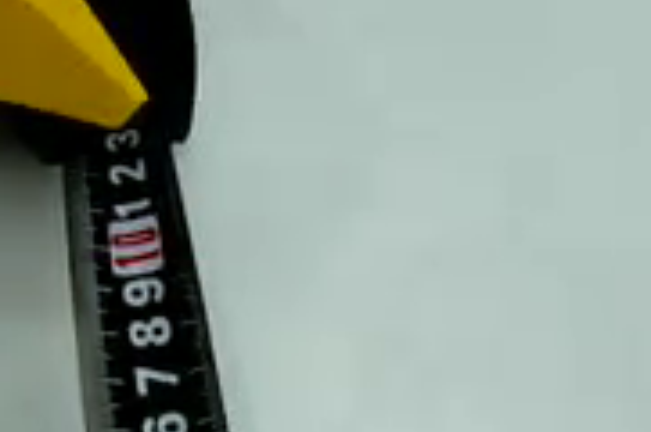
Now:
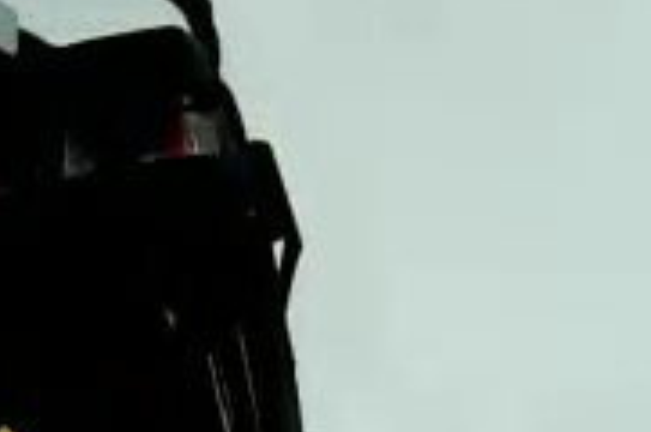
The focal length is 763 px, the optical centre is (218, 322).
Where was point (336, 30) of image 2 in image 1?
out of view
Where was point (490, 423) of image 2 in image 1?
[363, 18]
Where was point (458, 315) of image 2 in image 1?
out of view
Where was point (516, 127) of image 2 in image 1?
out of view
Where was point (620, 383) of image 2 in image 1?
[476, 6]
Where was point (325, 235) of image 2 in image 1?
out of view
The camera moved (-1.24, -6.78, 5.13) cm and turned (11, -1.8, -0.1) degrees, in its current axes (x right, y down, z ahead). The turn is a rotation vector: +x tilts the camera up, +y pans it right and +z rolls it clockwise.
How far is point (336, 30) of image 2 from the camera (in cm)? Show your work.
Match in image 1: out of view, so can't triangulate
Depth ~ 24.8 cm
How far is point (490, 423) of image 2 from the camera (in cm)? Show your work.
Match in image 1: (363, 18)
Lens distortion: too large to triangulate
Depth ~ 16.0 cm
